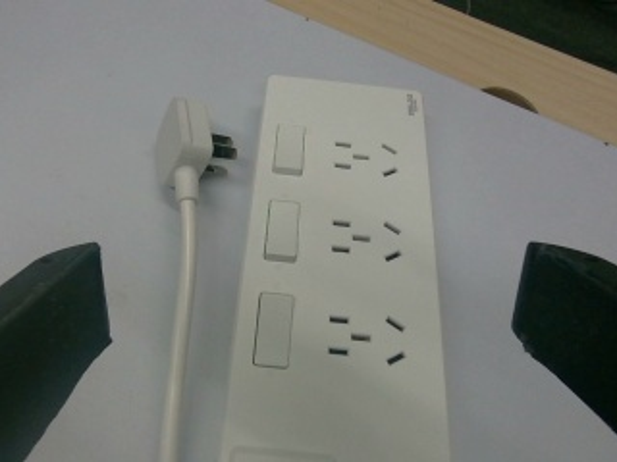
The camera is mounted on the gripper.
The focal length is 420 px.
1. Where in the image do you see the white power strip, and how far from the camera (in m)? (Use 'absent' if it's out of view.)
column 344, row 289, 0.178 metres
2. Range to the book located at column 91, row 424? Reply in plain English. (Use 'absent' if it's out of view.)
absent
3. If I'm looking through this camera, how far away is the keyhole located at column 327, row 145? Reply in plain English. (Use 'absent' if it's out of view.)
absent
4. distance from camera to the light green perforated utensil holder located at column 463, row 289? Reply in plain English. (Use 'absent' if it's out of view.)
absent
